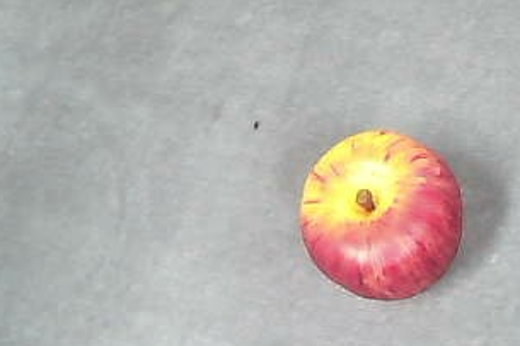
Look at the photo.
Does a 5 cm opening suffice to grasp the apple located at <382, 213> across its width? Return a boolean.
false
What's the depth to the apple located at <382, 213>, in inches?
Around 12.6 in.
